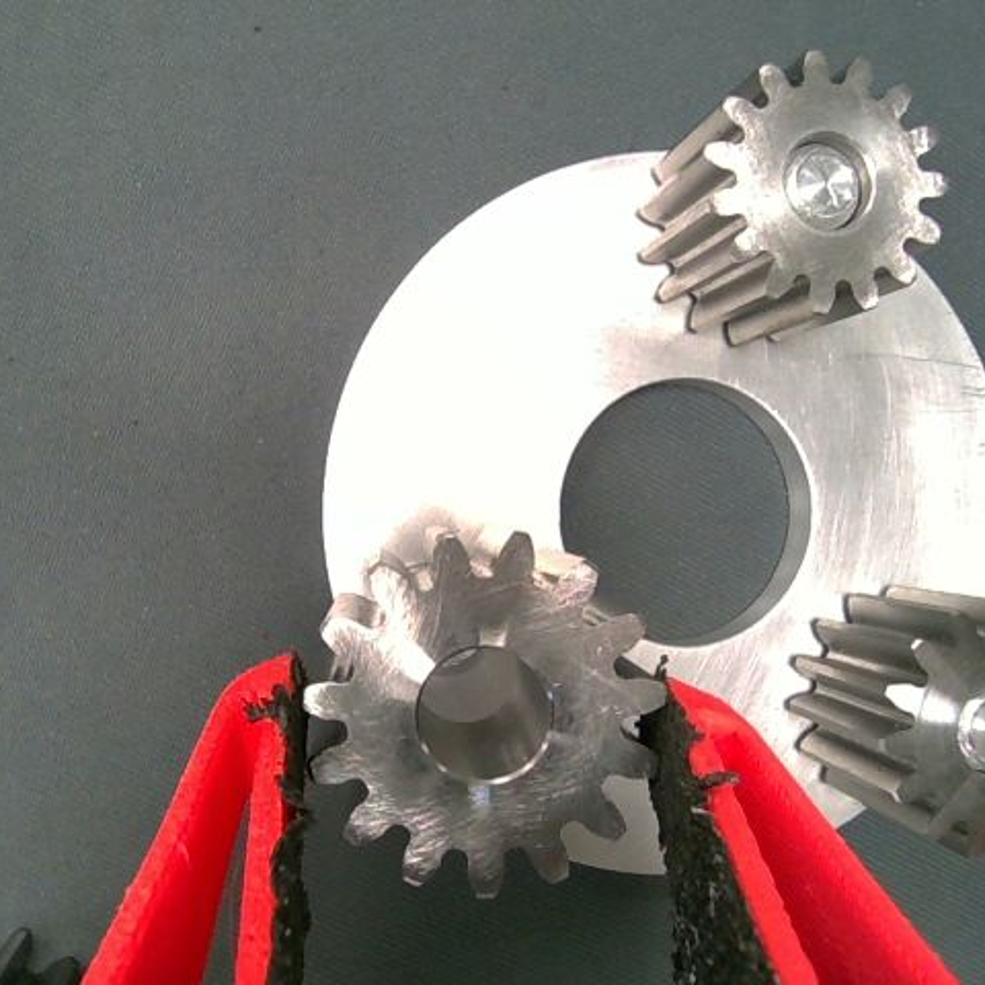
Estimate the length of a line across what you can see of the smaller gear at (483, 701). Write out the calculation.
Real span ~ 3.5 cm
Opposite edges: (455, 847), (515, 537)
Span in pixels = sqrt((515 - 455)**2 + (847 - 537)**2) = 316 px
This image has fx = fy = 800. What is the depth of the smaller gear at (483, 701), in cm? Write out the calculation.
Depth = focal length * real span / span in pixels = 800 * 3.5 / 316 = 8.9 cm
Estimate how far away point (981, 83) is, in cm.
17.1
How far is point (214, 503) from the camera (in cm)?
15.0
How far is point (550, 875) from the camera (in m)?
0.090
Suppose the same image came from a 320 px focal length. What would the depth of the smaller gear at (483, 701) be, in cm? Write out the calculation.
Depth = focal length * real span / span in pixels = 320 * 3.5 / 316 = 3.5 cm
